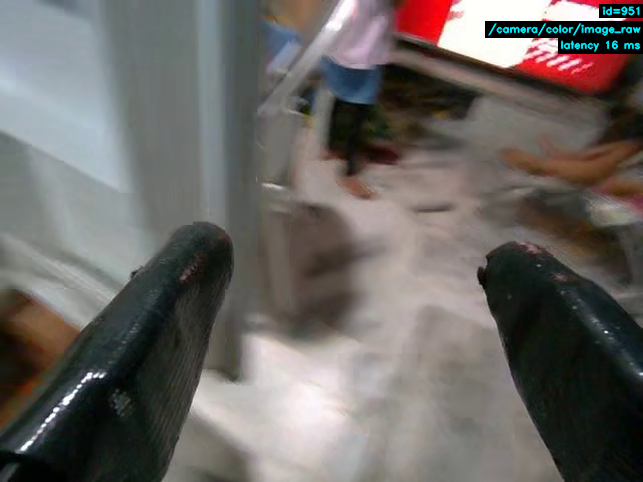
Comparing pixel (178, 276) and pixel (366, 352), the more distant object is pixel (366, 352).
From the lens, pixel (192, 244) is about 86 millimeters away.
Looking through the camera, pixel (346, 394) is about 937 millimeters away.
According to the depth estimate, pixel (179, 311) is 71 millimeters from the camera.
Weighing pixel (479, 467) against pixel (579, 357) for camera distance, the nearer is pixel (579, 357).
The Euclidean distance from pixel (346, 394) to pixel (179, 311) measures 938 millimeters.
